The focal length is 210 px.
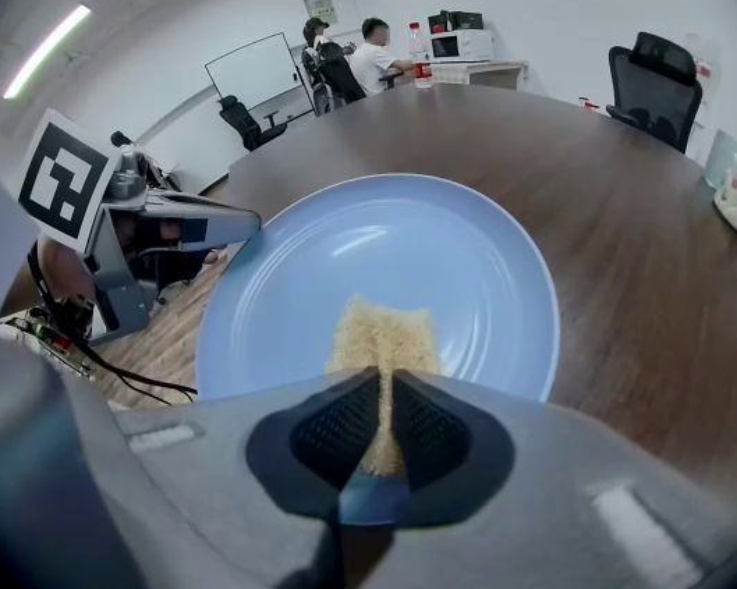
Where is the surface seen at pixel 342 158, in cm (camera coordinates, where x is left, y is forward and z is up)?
(4.8, 31.5, 23.3)

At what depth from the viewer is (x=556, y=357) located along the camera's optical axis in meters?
0.081

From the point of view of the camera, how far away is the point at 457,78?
1061mm

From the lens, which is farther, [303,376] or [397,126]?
[397,126]

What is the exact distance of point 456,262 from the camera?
15.0cm

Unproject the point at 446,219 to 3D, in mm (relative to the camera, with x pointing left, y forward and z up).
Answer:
(-68, 167, 64)

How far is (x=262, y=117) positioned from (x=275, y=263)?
4.042m

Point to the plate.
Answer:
(461, 262)

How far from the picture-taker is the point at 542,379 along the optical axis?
8.3 centimetres

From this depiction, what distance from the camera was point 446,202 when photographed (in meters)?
0.165

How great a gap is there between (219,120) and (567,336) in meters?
4.239

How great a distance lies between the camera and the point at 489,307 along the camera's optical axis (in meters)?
0.124

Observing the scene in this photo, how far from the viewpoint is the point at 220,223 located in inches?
5.98

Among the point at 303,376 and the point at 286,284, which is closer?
the point at 303,376

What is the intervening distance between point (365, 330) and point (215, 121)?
415.0 cm

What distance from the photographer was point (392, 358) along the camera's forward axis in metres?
0.121

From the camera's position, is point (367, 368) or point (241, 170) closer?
point (367, 368)

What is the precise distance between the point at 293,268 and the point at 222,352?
99 millimetres

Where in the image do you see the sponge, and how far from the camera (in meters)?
[381,336], 0.127 meters
